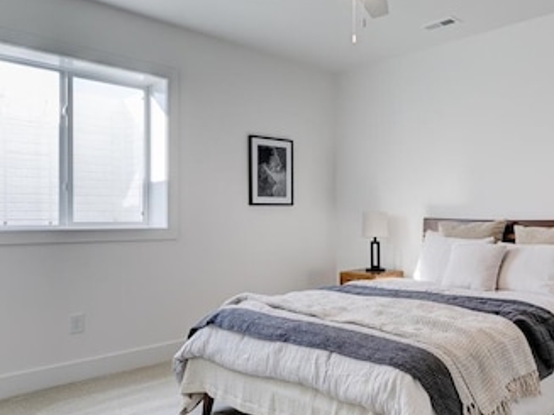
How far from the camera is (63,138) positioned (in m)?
4.10

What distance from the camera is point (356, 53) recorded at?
4874mm

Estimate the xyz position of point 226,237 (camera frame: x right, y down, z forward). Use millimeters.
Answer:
(-416, 278, 4756)

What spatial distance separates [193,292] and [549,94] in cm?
336

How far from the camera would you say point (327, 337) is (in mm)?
2265

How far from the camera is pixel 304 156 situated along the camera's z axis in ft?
17.6

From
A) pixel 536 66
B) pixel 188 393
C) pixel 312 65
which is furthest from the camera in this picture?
pixel 312 65

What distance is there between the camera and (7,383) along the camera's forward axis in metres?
3.68

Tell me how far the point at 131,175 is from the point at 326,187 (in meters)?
2.02

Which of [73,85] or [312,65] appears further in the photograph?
[312,65]

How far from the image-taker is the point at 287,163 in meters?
5.17

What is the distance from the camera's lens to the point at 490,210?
13.2 feet

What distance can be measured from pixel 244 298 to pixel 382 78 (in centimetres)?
296

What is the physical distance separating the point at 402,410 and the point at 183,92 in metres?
3.43

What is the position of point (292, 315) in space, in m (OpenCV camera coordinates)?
(0.10, 0.57, 2.69)

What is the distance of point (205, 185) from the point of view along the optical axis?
4619mm

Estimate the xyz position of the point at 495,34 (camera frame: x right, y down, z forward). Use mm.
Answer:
(1840, -1460, 4015)

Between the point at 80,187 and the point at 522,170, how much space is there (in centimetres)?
342

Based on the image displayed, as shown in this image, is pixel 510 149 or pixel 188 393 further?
pixel 510 149

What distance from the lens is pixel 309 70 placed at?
538 centimetres

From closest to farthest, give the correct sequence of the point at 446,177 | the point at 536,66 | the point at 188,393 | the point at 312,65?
1. the point at 188,393
2. the point at 536,66
3. the point at 446,177
4. the point at 312,65

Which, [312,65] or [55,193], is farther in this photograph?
[312,65]

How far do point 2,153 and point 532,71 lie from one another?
3.88 m
